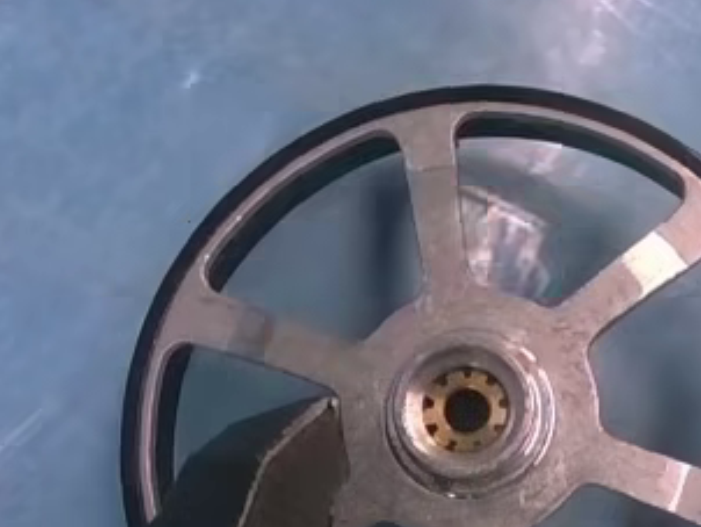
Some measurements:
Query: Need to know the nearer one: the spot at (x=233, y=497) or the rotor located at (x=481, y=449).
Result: spot at (x=233, y=497)
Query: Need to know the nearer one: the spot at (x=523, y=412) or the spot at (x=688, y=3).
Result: spot at (x=523, y=412)
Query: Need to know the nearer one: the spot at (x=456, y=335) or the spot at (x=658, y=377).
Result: spot at (x=456, y=335)
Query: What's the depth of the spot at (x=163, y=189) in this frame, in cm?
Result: 14
